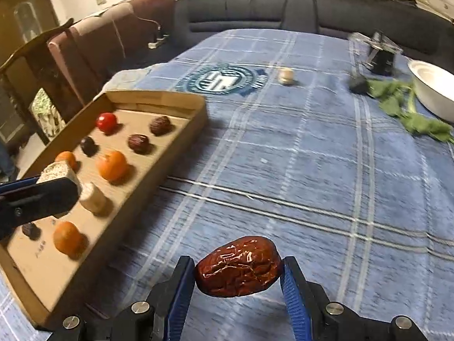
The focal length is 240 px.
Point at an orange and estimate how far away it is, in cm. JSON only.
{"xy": [111, 166], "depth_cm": 23.0}
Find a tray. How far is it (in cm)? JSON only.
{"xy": [51, 284], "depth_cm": 17.8}
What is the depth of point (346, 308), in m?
0.07
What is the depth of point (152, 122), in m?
0.28
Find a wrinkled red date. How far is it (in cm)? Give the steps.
Pixel: (246, 266)
Edge pixels: (197, 287), (277, 253)
Apparent span = √((277 - 197)² + (287 - 253)²) = 87 px
Actual span ≈ 4.3 cm
Depth = focal length · actual span / apparent span = 240 · 4.3 / 87 = 11.9 cm
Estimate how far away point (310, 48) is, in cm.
43.0
